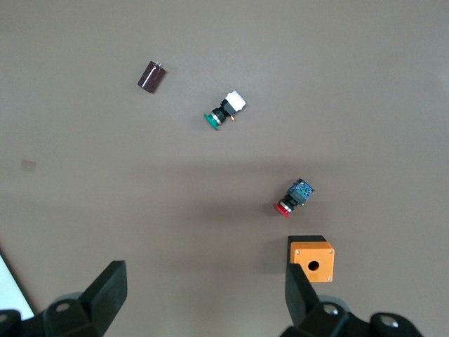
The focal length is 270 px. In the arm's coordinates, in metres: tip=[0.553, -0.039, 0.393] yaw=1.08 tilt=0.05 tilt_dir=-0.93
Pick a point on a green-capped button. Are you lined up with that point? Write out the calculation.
Green-capped button: pixel (224, 112)
Going straight down, the gripper lands at: (222, 168)
Error right in the image ~ 0.005 m
Error up in the image ~ 0.111 m
Image right, in the arm's axes = (cos(yaw), sin(yaw)) = (cos(1.08), sin(1.08)) = (0.471, 0.882)
Image up, in the arm's axes = (-sin(yaw), cos(yaw)) = (-0.882, 0.471)
Move = error right * image right + error up * image up = 0.005 * (0.471, 0.882) + 0.111 * (-0.882, 0.471) = (-0.096, 0.057) m
New position = tip + move = (0.553, -0.039) + (-0.096, 0.057) = (0.457, 0.018) m
Distance to move = sqrt((-0.096)**2 + 0.057**2) = 0.112 m
Lined up (within 0.02 m)? 0.112 >= 0.02, so no
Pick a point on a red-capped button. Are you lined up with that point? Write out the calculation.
Red-capped button: pixel (295, 196)
Going straight down, the gripper lands at: (222, 168)
Error right in the image ~ 0.142 m
Error up in the image ~ -0.053 m
Image right, in the arm's axes = (cos(yaw), sin(yaw)) = (cos(1.08), sin(1.08)) = (0.471, 0.882)
Image up, in the arm's axes = (-sin(yaw), cos(yaw)) = (-0.882, 0.471)
Move = error right * image right + error up * image up = 0.142 * (0.471, 0.882) + (-0.053) * (-0.882, 0.471) = (0.114, 0.100) m
New position = tip + move = (0.553, -0.039) + (0.114, 0.100) = (0.667, 0.061) m
Distance to move = sqrt(0.114**2 + 0.100**2) = 0.152 m
Lined up (within 0.02 m)? 0.152 >= 0.02, so no
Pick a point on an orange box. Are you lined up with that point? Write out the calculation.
Orange box: pixel (320, 255)
Going straight down, the gripper lands at: (222, 168)
Error right in the image ~ 0.187 m
Error up in the image ~ -0.163 m
Image right, in the arm's axes = (cos(yaw), sin(yaw)) = (cos(1.08), sin(1.08)) = (0.471, 0.882)
Image up, in the arm's axes = (-sin(yaw), cos(yaw)) = (-0.882, 0.471)
Move = error right * image right + error up * image up = 0.187 * (0.471, 0.882) + (-0.163) * (-0.882, 0.471) = (0.232, 0.088) m
New position = tip + move = (0.553, -0.039) + (0.232, 0.088) = (0.785, 0.049) m
Distance to move = sqrt(0.232**2 + 0.088**2) = 0.248 m
Lined up (within 0.02 m)? 0.248 >= 0.02, so no
